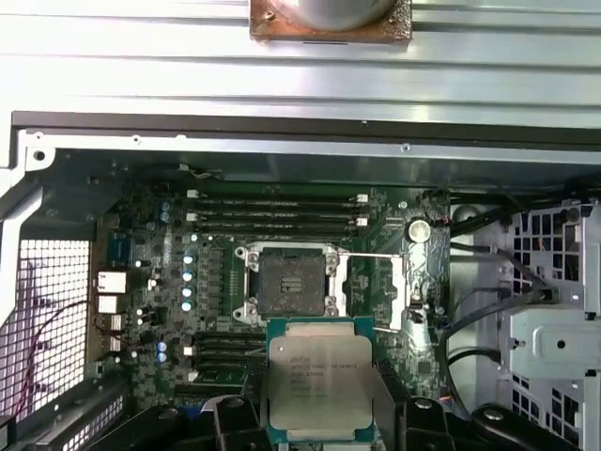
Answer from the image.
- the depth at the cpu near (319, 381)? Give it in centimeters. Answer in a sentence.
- From where the picture was taken, the cpu near (319, 381) is about 15.4 centimeters away.
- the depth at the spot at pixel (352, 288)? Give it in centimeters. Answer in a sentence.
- From where the picture was taken, the spot at pixel (352, 288) is about 33.6 centimeters away.
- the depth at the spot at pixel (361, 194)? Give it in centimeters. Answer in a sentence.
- From where the picture was taken, the spot at pixel (361, 194) is about 33.5 centimeters away.
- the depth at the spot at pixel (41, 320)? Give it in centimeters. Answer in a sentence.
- From where the picture was taken, the spot at pixel (41, 320) is about 24.0 centimeters away.
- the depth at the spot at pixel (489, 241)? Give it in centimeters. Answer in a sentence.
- From where the picture was taken, the spot at pixel (489, 241) is about 35.5 centimeters away.
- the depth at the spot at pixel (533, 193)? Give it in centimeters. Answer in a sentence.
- From where the picture was taken, the spot at pixel (533, 193) is about 31.8 centimeters away.
